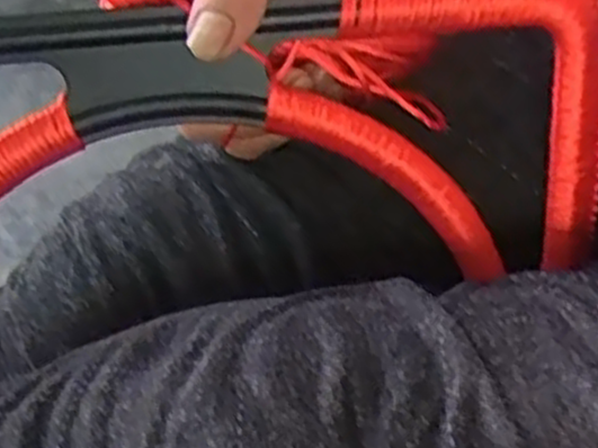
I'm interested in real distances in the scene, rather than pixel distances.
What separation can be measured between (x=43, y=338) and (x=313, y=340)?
0.138 m

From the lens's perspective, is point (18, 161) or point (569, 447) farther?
point (18, 161)

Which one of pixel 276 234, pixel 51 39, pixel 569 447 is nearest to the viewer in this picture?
pixel 569 447

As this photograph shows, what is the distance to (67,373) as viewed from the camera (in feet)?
1.003

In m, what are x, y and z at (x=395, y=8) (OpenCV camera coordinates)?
(0.035, -0.078, 0.319)

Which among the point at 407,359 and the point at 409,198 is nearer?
the point at 407,359

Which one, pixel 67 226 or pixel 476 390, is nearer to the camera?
pixel 476 390

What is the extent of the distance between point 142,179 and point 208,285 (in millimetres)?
57

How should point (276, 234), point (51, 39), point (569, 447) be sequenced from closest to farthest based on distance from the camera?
point (569, 447) → point (51, 39) → point (276, 234)

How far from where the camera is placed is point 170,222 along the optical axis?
35.5 cm

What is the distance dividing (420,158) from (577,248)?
81 millimetres

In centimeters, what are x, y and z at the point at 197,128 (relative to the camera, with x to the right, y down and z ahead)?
(-3.9, -3.7, 34.3)

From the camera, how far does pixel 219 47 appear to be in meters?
0.302

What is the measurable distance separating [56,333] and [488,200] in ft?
0.605

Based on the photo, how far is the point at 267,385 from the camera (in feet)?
0.851

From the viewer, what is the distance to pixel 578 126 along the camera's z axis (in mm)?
349

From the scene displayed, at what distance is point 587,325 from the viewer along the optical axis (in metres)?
0.279

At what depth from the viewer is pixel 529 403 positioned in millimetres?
263

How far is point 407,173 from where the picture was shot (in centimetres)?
34.9

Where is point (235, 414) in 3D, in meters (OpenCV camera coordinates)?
(-0.018, 0.054, 0.252)

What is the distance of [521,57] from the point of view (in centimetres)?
36.8

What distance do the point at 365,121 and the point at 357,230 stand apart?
0.047 m

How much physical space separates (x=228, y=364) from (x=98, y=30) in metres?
0.128
